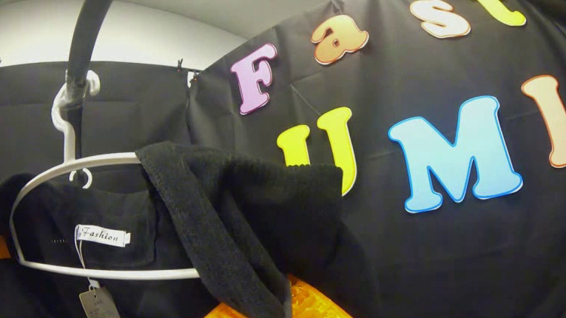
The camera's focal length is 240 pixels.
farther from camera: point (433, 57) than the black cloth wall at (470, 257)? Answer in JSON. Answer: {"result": true}
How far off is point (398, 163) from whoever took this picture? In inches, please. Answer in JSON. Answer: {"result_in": 23.2}
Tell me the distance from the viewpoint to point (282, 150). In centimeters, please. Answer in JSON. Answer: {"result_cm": 82.0}
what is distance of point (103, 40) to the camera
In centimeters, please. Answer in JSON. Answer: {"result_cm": 142.4}
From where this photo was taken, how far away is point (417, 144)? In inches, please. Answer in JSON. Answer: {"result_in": 21.9}
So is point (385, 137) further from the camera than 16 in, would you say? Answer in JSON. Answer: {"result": true}
